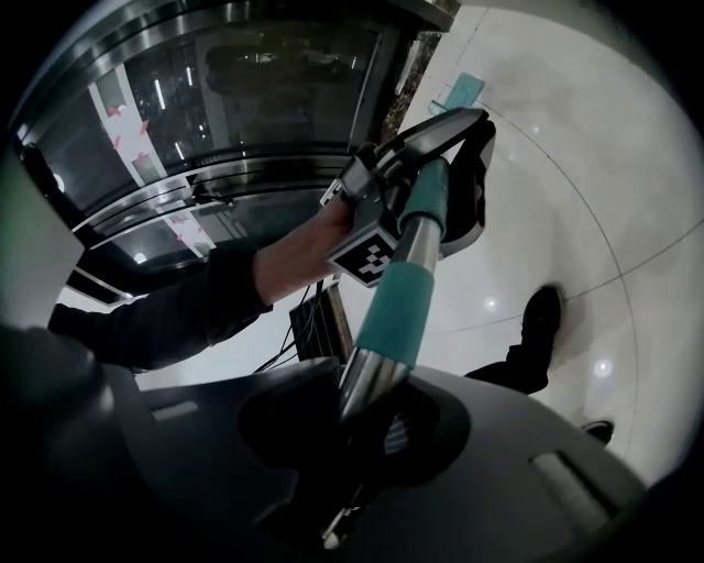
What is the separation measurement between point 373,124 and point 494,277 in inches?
43.93

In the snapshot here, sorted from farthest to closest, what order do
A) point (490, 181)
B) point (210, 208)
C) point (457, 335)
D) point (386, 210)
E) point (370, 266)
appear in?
point (210, 208) > point (457, 335) > point (490, 181) > point (370, 266) > point (386, 210)

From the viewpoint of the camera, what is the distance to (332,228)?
160 mm

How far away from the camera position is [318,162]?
2.996 feet

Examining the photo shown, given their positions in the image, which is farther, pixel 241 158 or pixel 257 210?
pixel 257 210

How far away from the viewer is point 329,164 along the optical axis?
3.121 ft

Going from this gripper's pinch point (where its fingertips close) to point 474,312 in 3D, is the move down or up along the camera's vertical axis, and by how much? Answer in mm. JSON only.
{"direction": "down", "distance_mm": 80}

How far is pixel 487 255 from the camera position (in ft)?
1.52

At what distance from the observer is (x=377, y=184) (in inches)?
5.24

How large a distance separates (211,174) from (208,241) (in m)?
0.68

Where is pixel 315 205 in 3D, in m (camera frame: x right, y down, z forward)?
(-0.302, -0.570, 1.222)

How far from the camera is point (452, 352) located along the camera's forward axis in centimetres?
64.3

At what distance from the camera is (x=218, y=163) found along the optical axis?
0.65 meters

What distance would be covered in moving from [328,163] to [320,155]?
0.339ft

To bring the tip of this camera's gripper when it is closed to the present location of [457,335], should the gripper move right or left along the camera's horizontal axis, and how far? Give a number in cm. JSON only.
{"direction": "right", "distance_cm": 44.7}

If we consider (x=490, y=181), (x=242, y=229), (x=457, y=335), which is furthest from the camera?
(x=242, y=229)

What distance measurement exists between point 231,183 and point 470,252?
4.269ft

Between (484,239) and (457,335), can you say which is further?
(457,335)

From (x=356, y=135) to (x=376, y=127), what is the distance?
147mm

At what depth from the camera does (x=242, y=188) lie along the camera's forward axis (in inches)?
34.24

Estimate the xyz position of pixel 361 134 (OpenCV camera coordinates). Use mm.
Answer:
(51, -941, 891)

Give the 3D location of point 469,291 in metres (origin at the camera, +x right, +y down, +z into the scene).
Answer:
(0.436, 0.054, 0.551)

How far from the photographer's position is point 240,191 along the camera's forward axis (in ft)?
2.88

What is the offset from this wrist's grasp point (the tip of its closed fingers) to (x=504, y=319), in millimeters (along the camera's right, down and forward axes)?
(513, 88, 328)

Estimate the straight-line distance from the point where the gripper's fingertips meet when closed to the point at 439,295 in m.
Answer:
0.70

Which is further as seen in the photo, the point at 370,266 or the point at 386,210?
the point at 370,266

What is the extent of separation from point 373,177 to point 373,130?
116.4 centimetres
